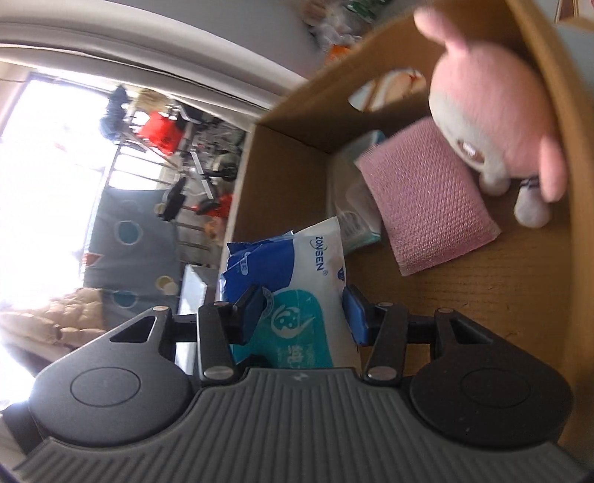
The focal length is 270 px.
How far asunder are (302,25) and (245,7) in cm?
40.8

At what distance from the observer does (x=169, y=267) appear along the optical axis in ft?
6.967

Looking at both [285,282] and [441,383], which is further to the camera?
[285,282]

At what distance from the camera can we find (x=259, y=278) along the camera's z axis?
0.132m

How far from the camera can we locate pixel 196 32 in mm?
1036

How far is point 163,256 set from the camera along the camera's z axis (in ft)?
6.919

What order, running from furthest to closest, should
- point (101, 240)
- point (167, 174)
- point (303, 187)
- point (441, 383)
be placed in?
1. point (167, 174)
2. point (101, 240)
3. point (303, 187)
4. point (441, 383)

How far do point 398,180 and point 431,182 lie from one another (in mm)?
28

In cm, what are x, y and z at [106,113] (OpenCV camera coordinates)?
(-151.9, -92.4, 165.3)

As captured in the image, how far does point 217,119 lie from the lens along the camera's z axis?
171.7cm

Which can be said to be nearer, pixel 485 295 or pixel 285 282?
pixel 285 282

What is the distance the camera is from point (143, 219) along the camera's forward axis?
6.756ft

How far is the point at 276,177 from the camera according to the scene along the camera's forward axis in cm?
32.9

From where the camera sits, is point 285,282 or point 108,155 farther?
point 108,155

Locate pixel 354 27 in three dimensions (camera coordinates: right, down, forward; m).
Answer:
(0.322, -1.169, 1.257)

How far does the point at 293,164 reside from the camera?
34.2 centimetres

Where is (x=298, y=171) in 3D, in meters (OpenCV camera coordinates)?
(0.000, -0.074, 0.343)

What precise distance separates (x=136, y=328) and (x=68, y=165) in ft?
9.217

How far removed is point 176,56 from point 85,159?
1.575 meters

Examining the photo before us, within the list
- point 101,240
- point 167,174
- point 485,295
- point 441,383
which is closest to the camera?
point 441,383

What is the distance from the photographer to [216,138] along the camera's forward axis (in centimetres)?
180.3

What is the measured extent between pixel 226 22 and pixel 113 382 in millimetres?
1621

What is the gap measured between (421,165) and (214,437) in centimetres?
20.1
